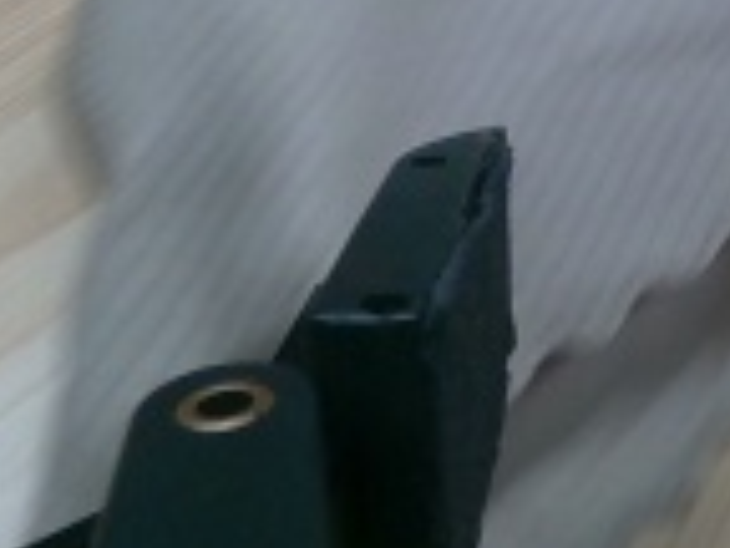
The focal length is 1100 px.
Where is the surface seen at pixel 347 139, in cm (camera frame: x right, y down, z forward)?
(-0.2, -1.6, 13.6)

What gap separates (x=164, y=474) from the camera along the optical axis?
0.220ft

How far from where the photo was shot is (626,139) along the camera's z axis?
129 millimetres

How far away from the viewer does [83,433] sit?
135 mm

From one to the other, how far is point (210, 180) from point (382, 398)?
0.071m

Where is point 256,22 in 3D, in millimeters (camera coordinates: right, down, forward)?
(-14, -33, 148)

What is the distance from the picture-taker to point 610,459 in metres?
0.140

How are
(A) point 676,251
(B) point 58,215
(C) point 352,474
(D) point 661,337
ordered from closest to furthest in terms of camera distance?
1. (C) point 352,474
2. (A) point 676,251
3. (D) point 661,337
4. (B) point 58,215

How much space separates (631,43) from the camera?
0.137m

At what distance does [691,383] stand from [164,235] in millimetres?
69

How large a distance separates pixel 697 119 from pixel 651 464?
4.4cm

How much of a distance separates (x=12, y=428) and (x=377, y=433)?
93 millimetres

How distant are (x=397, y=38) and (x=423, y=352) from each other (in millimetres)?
79

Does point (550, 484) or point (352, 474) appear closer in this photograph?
point (352, 474)

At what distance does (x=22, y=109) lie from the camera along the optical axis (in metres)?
0.178

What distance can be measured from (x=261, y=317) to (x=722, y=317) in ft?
0.201

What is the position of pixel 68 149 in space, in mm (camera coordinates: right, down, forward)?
(-42, -19, 174)

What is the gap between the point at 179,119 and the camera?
14.6 centimetres

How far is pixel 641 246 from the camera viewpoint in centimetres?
12.4

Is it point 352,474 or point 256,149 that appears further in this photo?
point 256,149

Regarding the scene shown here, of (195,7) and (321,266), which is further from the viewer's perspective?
(195,7)

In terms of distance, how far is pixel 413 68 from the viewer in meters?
0.141

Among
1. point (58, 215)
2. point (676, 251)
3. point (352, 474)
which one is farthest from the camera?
point (58, 215)
